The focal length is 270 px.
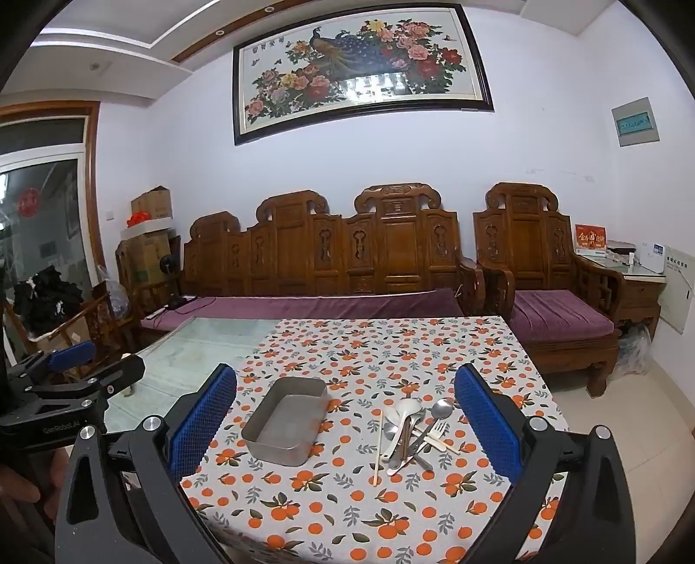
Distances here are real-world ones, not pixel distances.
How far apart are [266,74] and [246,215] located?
1130 millimetres

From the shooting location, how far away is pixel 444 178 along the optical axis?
56.28 inches

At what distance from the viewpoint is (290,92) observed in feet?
4.772

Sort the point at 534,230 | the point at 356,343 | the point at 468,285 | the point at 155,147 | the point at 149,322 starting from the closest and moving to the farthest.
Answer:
the point at 356,343
the point at 468,285
the point at 534,230
the point at 149,322
the point at 155,147

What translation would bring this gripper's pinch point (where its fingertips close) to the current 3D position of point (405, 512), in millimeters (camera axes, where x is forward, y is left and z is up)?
(158, -87, -286)

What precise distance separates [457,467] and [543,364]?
835 mm

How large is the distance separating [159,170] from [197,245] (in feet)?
3.197

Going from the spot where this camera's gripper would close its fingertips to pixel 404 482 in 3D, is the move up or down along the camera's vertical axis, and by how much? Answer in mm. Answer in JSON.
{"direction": "down", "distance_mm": 268}

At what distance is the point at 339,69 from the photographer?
4.364 feet

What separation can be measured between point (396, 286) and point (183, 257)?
5.976 ft

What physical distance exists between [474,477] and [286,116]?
203.4 centimetres

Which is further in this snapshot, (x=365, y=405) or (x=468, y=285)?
(x=468, y=285)

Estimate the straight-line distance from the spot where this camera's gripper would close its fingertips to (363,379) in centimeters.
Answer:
54.1

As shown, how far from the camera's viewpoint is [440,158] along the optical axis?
1398mm

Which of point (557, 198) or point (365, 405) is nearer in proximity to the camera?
point (365, 405)

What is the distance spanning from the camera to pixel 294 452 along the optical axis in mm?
384

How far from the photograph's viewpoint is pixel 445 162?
139.9cm

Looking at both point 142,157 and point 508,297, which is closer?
point 508,297

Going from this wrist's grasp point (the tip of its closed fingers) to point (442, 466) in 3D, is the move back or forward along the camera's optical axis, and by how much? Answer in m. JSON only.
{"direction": "forward", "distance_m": 0.230}

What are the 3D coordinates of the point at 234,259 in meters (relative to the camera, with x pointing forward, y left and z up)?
(1.849, 0.820, 0.249)

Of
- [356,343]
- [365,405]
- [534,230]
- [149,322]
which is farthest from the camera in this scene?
[149,322]

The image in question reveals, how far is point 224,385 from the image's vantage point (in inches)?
4.05

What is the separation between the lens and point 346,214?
1650 millimetres

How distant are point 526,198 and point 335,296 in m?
1.339

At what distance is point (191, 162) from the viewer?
1.803m

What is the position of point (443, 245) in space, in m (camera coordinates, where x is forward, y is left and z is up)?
(1.474, -0.570, 0.275)

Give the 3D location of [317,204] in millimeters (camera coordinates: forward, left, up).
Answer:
(1648, 181, 567)
